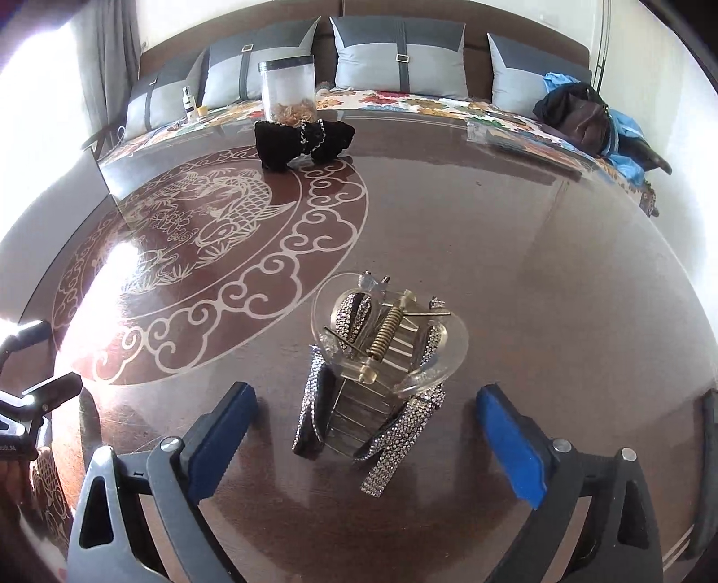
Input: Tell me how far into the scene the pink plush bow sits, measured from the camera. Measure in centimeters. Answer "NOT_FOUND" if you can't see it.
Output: NOT_FOUND
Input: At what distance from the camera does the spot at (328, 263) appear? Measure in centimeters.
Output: 16.3 centimetres
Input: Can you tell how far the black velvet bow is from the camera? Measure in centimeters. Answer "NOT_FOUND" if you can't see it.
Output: 21.9 centimetres
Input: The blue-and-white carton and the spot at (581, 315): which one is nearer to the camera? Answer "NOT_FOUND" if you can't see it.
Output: NOT_FOUND
